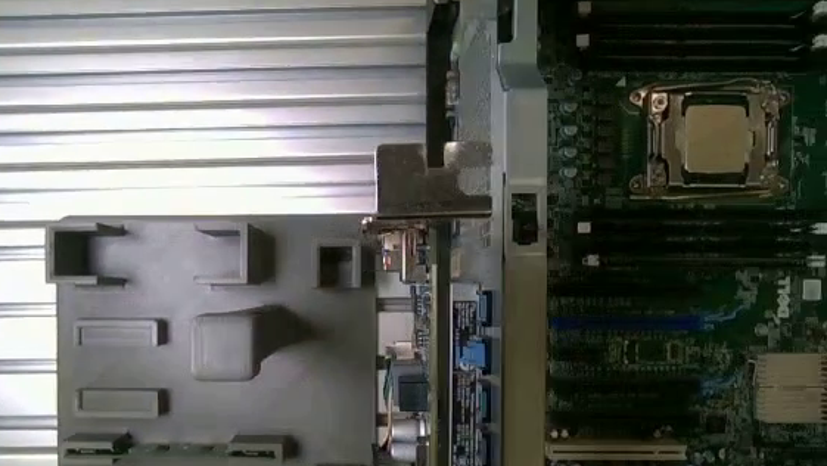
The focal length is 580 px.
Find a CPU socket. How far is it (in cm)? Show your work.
Location: (709, 130)
Edges: (647, 139), (777, 139)
Size in pixels = 777 - 647 = 130 px
Physical size ≈ 8.1 cm
Depth = focal length * physical size / size in pixels = 580 * 8.1 / 130 = 36.1 cm
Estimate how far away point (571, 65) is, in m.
0.367
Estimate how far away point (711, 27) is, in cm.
36.1
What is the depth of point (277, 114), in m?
0.398
